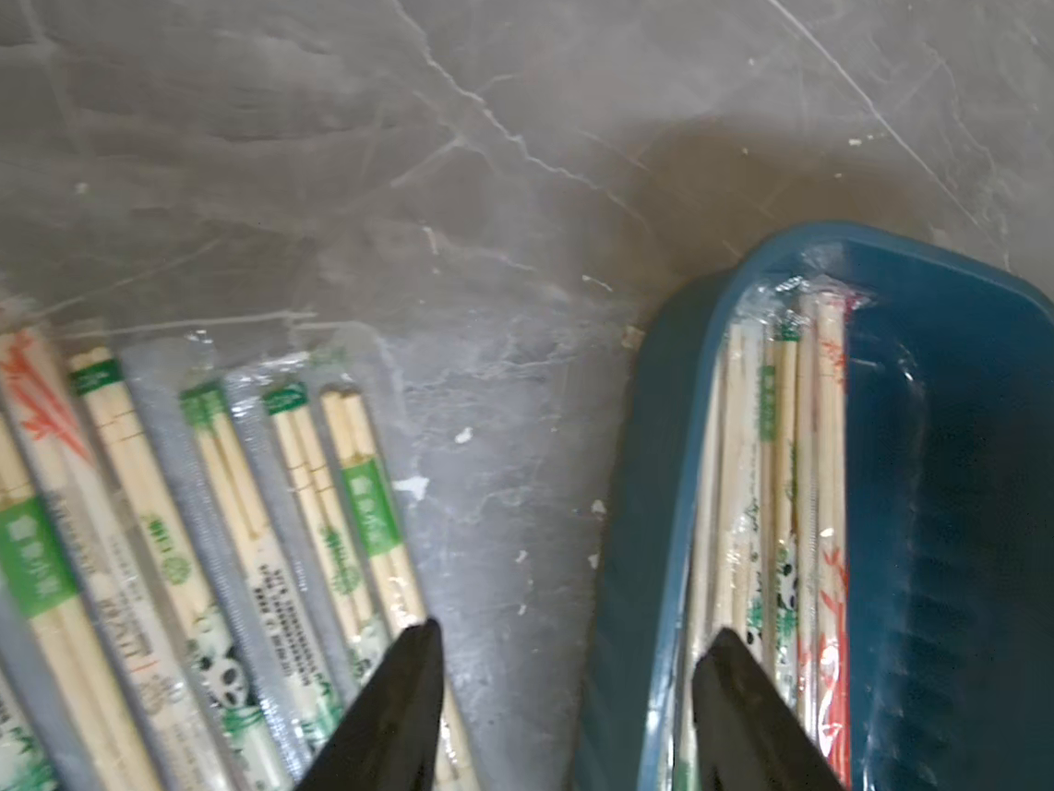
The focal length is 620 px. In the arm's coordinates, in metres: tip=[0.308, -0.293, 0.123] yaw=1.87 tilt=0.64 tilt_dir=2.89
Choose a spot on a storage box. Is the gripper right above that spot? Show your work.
Storage box: at (960, 272)
Spot straight below the gripper: (428, 504)
Error right in the image ≈ 0.155 m
Error up in the image ≈ 0.068 m
Image right, in the arm's axes = (cos(yaw), sin(yaw)) = (cos(1.87), sin(1.87)) = (-0.295, 0.956)
Image up, in the arm's axes = (-sin(yaw), cos(yaw)) = (-0.956, -0.295)
Move = error right × image right + error up × image up = 0.155 × (-0.295, 0.956) + 0.068 × (-0.956, -0.295) = (-0.111, 0.128) m
New position = tip + move = (0.308, -0.293) + (-0.111, 0.128) = (0.197, -0.165) m
Length of the move = √((-0.111)² + 0.128²) = 0.169 m
Lined up (within 0.02 m)? 0.169 ≥ 0.02, so no
